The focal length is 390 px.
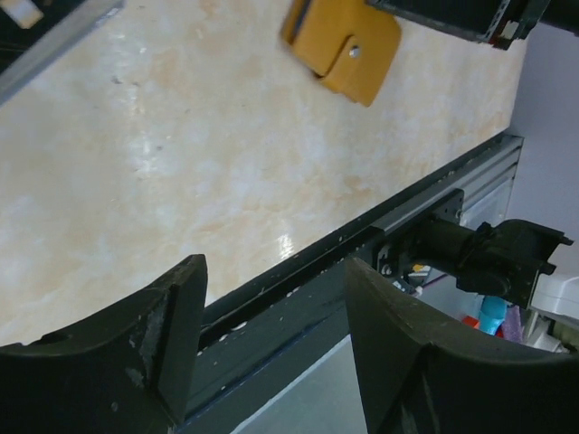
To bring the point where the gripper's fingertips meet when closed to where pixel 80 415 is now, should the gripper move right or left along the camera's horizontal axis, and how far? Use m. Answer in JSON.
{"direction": "left", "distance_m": 0.025}

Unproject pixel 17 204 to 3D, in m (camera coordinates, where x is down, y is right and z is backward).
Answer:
(-0.006, -0.139, -0.192)

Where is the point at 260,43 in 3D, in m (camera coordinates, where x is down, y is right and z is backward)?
(-0.116, -0.020, -0.261)

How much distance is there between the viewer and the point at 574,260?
1.282 ft

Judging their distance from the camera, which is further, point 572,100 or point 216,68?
point 572,100

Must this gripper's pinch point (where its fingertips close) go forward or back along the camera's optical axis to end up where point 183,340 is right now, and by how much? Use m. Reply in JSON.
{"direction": "back", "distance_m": 0.038}

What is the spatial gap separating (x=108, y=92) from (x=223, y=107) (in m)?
0.075

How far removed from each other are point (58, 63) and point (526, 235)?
44.5cm

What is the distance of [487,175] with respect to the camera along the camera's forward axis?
2.048 ft

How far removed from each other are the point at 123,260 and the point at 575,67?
0.660 metres

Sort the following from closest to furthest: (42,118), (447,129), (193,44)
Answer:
1. (42,118)
2. (193,44)
3. (447,129)

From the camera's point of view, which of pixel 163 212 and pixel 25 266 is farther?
pixel 163 212

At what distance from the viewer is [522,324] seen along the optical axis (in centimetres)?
99.1

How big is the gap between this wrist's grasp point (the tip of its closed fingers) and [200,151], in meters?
0.135

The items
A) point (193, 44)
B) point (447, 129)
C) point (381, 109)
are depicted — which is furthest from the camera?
point (447, 129)

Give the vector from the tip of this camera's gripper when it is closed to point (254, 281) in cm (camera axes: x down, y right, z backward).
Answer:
(3.7, -2.4, -19.2)

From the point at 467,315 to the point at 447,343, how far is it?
820 mm

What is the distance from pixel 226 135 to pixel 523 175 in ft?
2.057

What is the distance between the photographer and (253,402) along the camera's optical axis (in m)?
0.387

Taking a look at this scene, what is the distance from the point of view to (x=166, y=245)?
0.263 m

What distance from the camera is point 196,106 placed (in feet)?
0.801

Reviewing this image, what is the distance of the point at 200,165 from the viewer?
0.853 feet

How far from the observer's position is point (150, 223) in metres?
0.249

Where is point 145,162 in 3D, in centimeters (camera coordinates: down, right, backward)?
(-3.3, -8.7, -23.2)

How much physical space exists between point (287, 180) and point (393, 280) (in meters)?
0.247

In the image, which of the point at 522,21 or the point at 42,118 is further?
the point at 522,21

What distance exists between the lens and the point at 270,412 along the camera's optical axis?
1.360 ft
